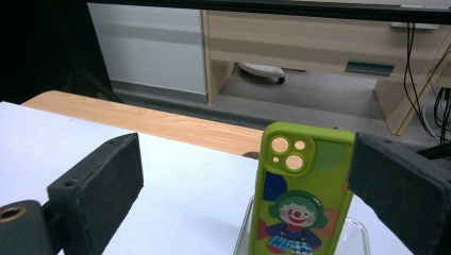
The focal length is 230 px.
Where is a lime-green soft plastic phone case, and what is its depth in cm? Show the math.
Position in the image: (302, 197)
Edges: (255, 187), (351, 198)
Apparent span = √((351 − 255)² + (198 − 187)²) = 97 px
Actual span ≈ 7.5 cm
Distance = focal length × actual span / apparent span = 230 × 7.5 / 97 = 17.8 cm
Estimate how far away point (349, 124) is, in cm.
146.3
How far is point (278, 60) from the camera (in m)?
1.33
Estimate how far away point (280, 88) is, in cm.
183.3
